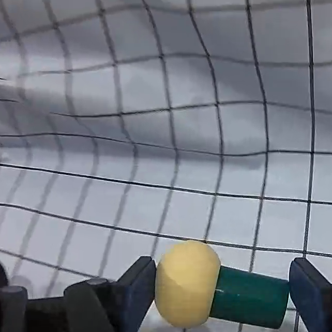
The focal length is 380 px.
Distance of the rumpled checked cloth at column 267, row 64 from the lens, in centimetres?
about 23.9 centimetres
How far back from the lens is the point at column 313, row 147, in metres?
about 0.275 metres
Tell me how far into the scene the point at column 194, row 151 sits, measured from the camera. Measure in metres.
about 0.295 metres
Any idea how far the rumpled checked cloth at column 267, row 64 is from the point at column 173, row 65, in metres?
about 0.067 metres
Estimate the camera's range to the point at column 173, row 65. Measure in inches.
about 10.5 inches
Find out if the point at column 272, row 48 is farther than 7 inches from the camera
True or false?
true
